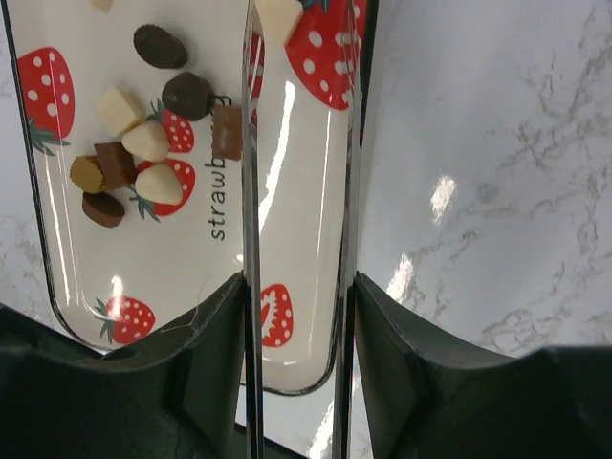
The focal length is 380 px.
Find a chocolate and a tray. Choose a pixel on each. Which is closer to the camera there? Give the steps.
Chocolate: pixel (158, 47), depth ≈ 23.8 cm
Tray: pixel (137, 273), depth ≈ 32.3 cm
Depths: 23.8 < 32.3
Answer: chocolate
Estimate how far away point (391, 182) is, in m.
0.252
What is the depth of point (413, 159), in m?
0.244
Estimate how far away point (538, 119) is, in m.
0.220
